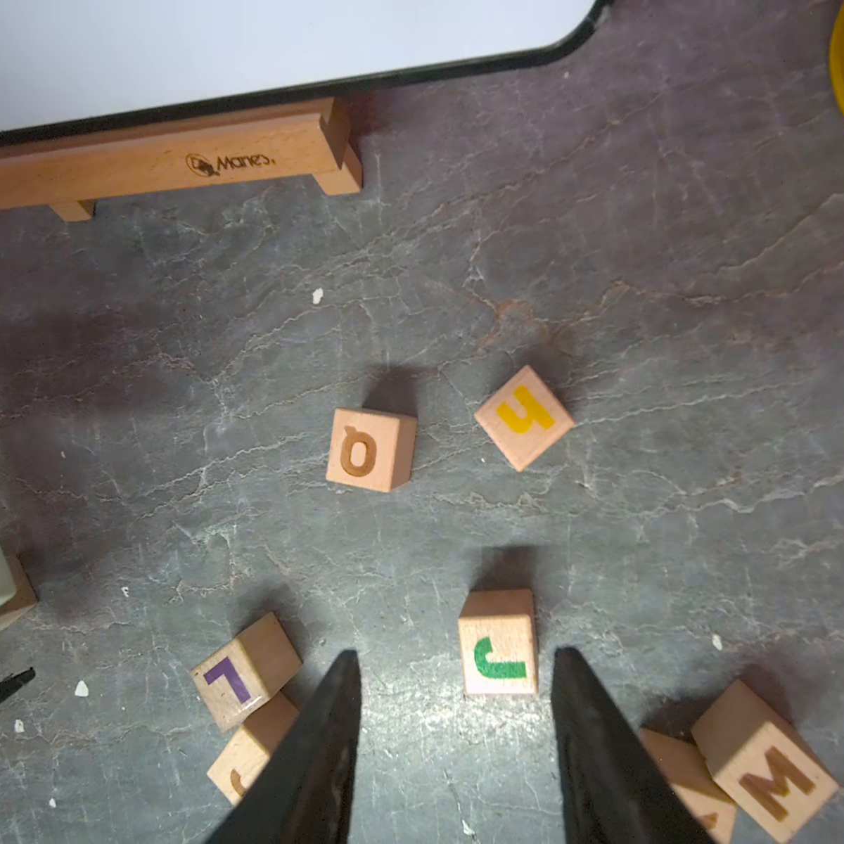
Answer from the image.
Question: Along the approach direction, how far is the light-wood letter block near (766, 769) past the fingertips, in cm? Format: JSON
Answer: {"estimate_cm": 3.8}

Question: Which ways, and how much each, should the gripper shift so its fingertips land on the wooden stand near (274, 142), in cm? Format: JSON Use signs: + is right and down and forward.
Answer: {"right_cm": -6.9, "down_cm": -9.3, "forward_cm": 14.0}

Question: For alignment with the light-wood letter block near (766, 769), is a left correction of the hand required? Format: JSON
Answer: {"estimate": false}

